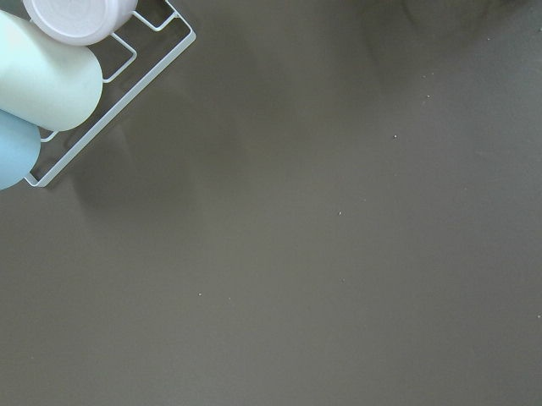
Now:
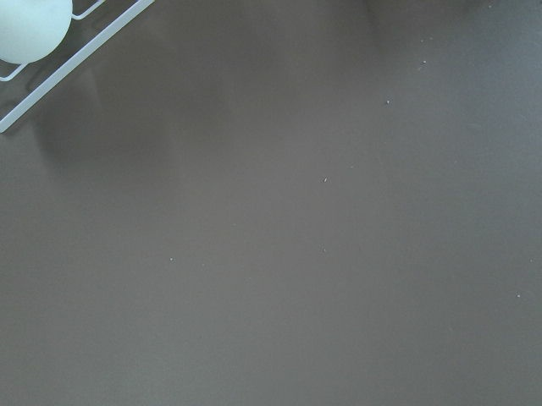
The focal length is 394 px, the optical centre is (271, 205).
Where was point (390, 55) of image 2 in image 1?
[395, 92]
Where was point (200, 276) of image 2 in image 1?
[227, 309]
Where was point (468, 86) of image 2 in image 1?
[473, 116]
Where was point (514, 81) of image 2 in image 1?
[518, 108]
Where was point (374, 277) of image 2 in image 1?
[393, 303]
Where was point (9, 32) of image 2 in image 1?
[50, 108]
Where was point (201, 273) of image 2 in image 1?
[229, 307]
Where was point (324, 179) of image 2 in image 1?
[339, 213]
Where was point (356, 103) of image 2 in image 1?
[364, 139]
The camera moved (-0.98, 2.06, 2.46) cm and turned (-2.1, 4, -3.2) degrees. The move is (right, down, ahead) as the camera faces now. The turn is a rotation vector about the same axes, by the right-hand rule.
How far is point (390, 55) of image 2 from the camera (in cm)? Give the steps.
Match in image 1: (395, 92)
Lens distortion: small
Without the rotation = (395, 92) rotated by (2.1, -4, 3.2) degrees = (373, 85)
Parallax in y = 85 - 55 = 30 px
Pixels from centre = 85 - 205 = -120 px
Depth = (focal length * move down - pixels from centre * move ahead) / parallax = (394 * 2.06 - (-120) * 2.46) / 30 = (811.64 - (-295.2)) / 30 = 1106.84 / 30 = 36.9 cm
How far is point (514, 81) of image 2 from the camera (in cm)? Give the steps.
Match in image 1: (518, 108)
Lens distortion: small
Without the rotation = (518, 108) rotated by (2.1, -4, 3.2) degrees = (488, 110)
Parallax in y = 110 - 81 = 29 px
Pixels from centre = 110 - 205 = -95 px
Depth = (focal length * move down - pixels from centre * move ahead) / parallax = (394 * 2.06 - (-95) * 2.46) / 29 = (811.64 - (-233.7)) / 29 = 1045.34 / 29 = 36.0 cm
